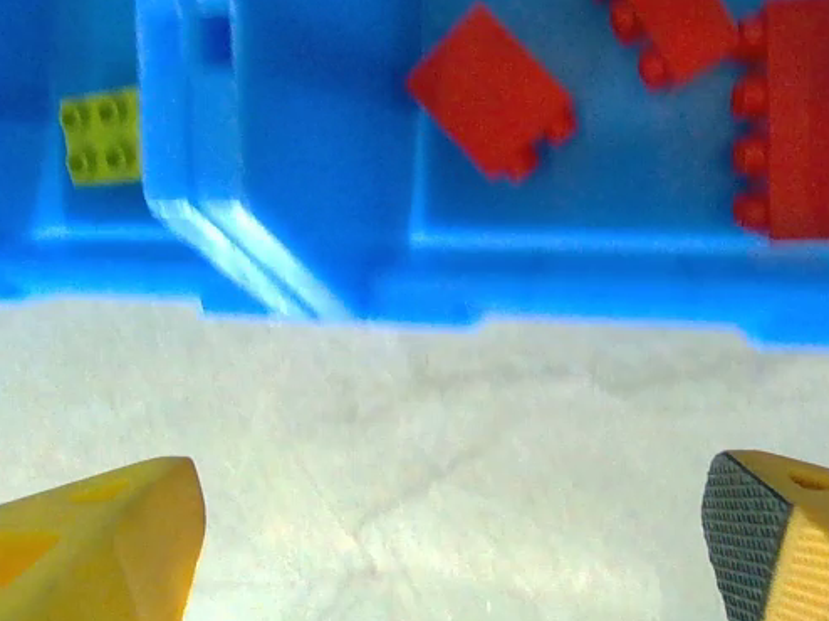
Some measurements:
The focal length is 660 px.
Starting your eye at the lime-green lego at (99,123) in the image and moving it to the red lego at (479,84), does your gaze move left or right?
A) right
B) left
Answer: A) right
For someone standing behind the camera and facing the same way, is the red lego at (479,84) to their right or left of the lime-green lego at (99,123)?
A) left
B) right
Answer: B) right
